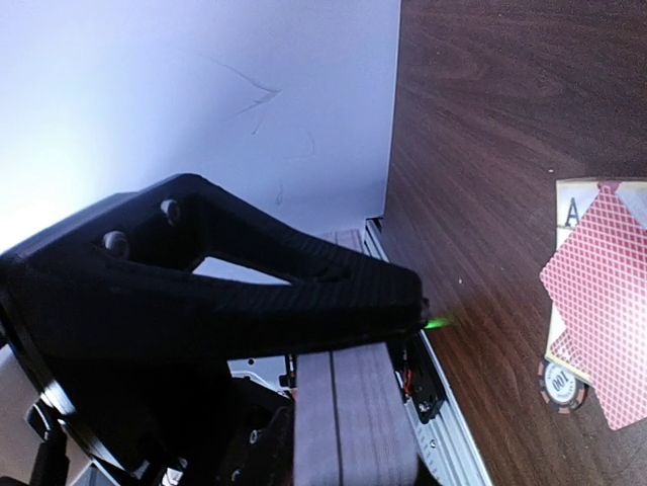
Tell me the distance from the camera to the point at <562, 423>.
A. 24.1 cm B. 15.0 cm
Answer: B
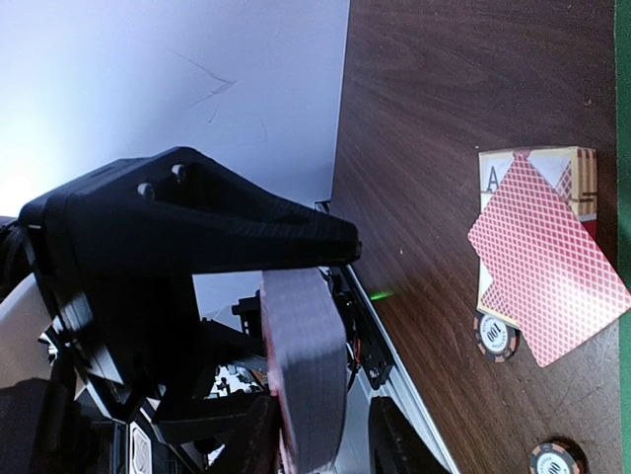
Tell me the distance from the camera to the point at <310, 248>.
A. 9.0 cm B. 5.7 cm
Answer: A
